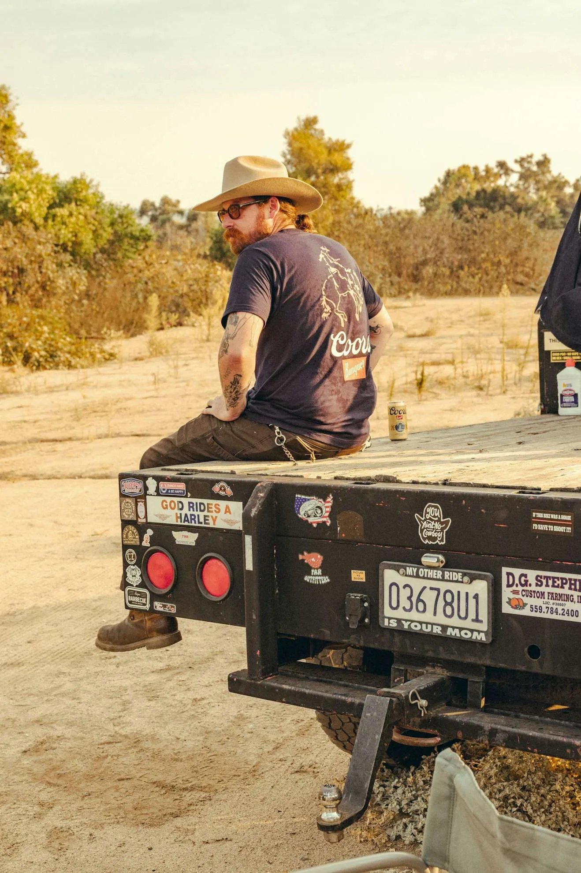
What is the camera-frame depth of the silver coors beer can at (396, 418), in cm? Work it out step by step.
Edges: (396, 401), (398, 440)
Physical size parallel to the image plane ~ 17.7 cm
Size in pixels = sqrt((398 - 396)**2 + (440 - 401)**2) = 39 px
Focal length ~ 1000 px
Depth = focal length * physical size / size in pixels = 1000 * 17.7 / 39 = 453.8 cm
